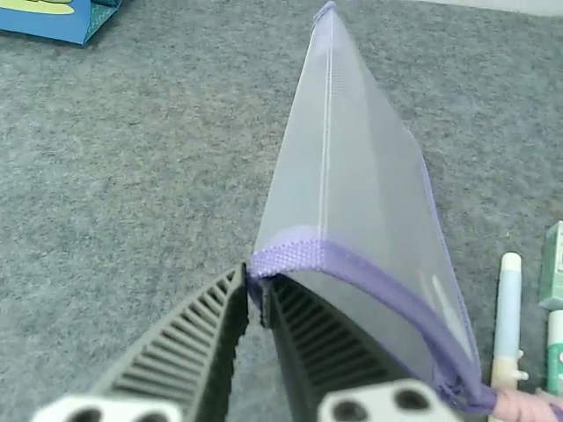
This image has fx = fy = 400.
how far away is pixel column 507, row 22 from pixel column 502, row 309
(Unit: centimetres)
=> 23.8cm
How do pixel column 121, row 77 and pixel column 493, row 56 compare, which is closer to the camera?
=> pixel column 121, row 77
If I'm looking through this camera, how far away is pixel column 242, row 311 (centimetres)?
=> 11.9cm
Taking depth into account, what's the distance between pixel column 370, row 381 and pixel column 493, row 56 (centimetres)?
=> 30.6cm
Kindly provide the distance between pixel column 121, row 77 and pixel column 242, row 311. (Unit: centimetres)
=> 20.2cm
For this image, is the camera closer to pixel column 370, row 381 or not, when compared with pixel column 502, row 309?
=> yes
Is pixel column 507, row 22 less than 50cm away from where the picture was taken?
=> yes
